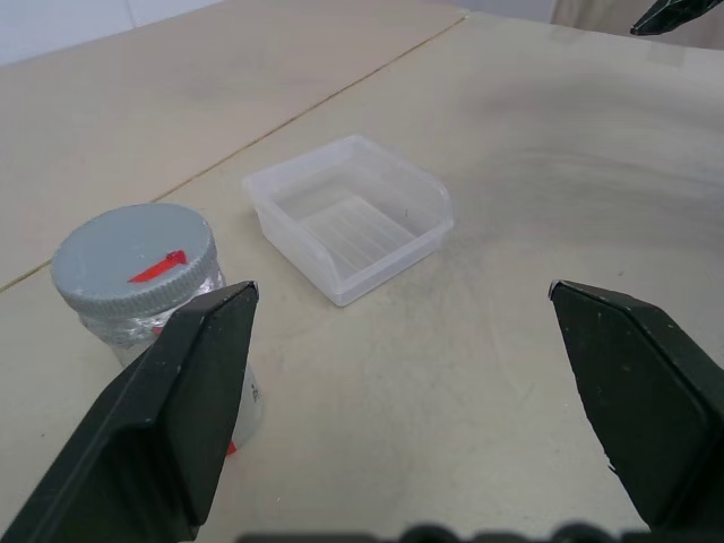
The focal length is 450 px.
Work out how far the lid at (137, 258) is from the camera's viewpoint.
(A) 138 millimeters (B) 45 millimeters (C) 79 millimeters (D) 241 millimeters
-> A
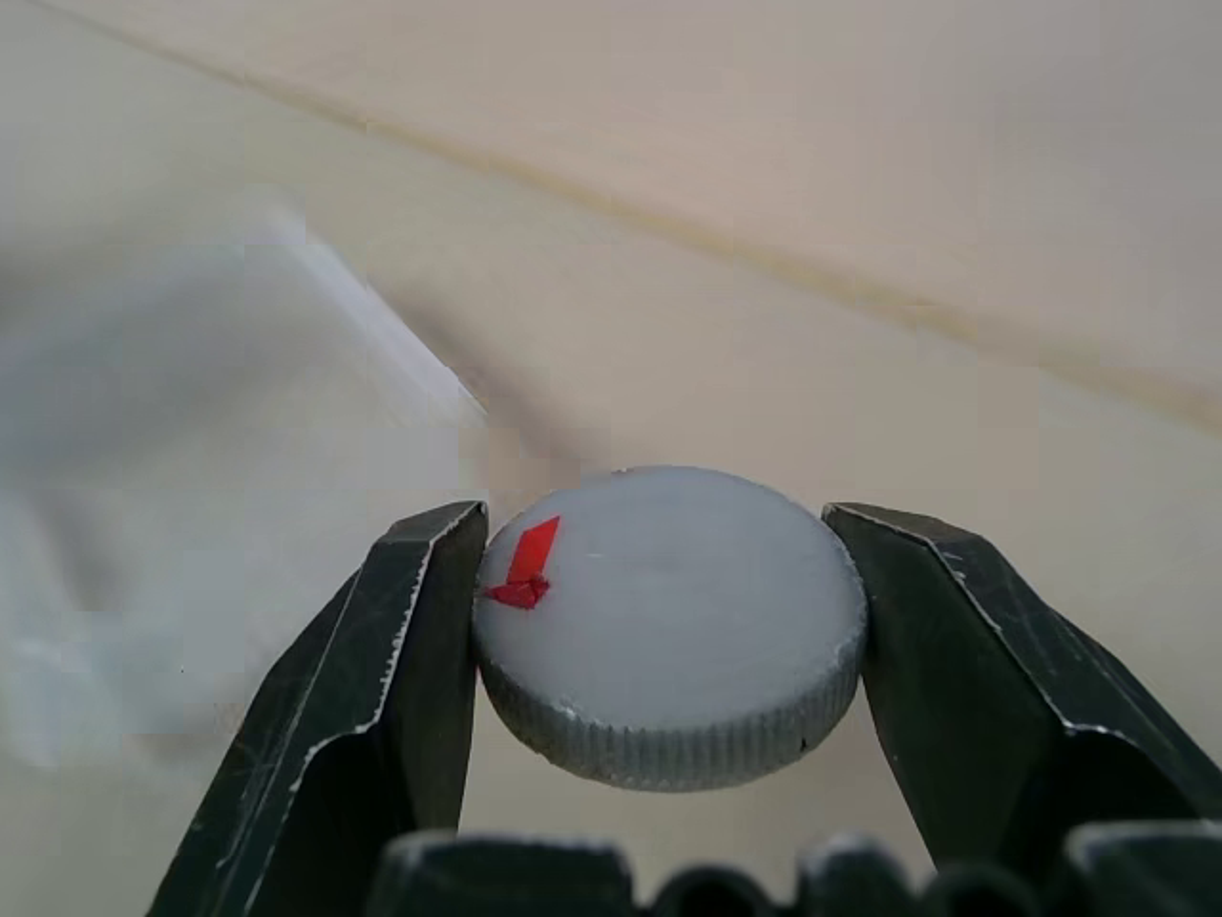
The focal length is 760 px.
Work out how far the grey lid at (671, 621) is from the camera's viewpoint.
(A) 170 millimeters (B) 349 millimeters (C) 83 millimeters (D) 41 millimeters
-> C
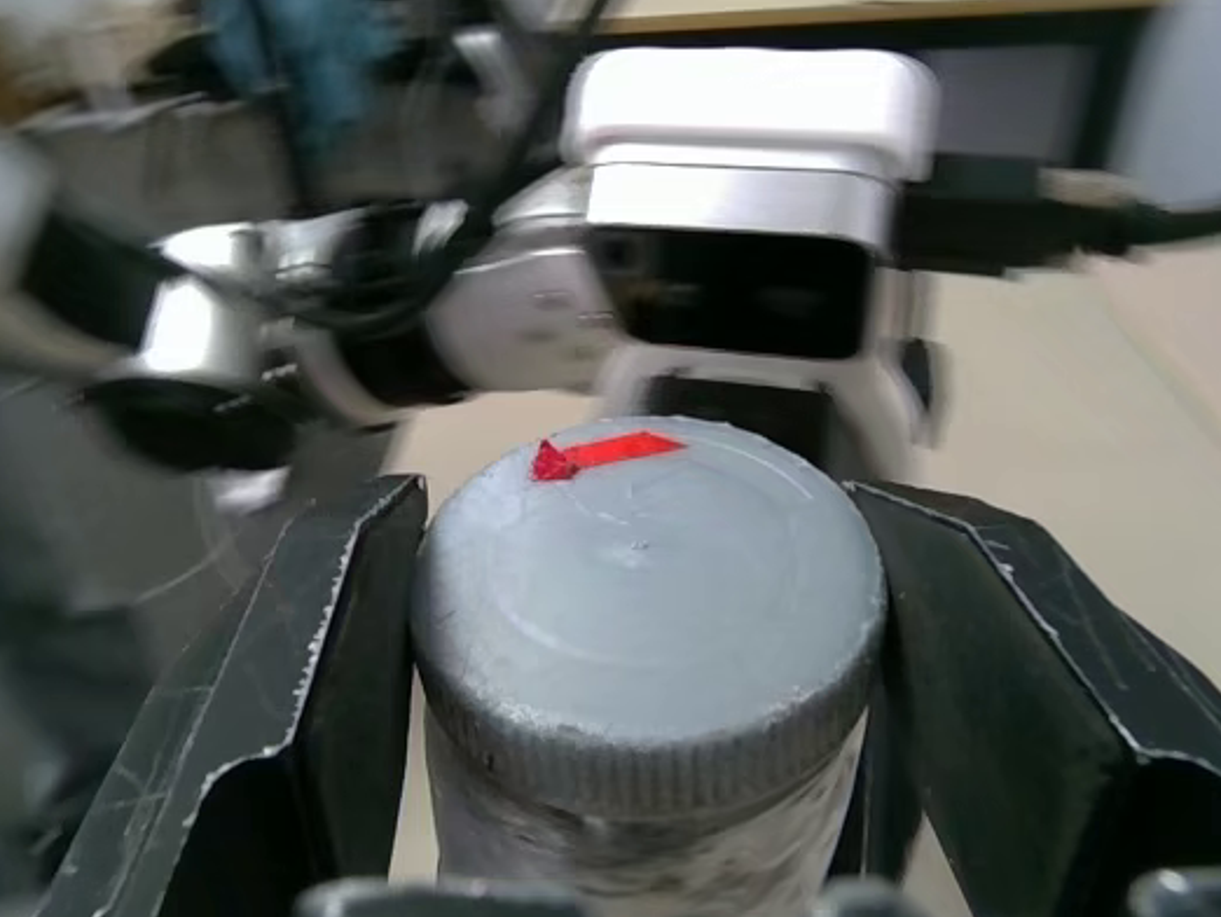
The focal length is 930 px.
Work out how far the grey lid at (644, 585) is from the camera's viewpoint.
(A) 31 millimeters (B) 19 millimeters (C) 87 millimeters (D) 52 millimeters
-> C
